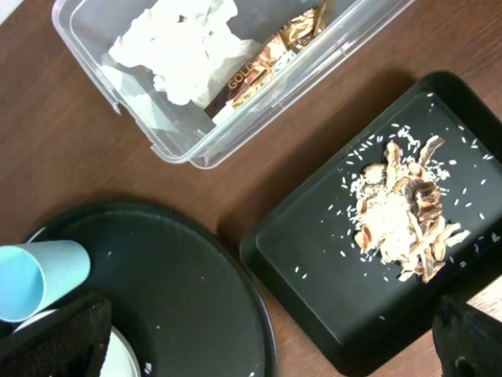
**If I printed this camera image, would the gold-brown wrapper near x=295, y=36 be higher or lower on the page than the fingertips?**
Higher

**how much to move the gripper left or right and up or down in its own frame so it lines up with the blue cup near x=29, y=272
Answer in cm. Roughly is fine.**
left: 27 and down: 17

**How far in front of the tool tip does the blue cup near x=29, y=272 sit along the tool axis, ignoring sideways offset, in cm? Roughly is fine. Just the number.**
22

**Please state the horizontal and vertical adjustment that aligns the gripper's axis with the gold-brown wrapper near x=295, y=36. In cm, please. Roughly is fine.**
right: 2 and up: 7

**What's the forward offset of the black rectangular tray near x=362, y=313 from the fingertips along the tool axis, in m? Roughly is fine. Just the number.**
0.21

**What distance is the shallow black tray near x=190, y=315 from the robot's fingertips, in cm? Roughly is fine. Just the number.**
34

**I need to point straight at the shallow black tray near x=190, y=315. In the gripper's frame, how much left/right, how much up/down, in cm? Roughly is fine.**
left: 9 and down: 23

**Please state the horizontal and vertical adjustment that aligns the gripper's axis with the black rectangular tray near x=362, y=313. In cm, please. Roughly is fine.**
right: 10 and down: 21

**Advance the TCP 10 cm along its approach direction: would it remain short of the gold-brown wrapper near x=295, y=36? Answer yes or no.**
Yes

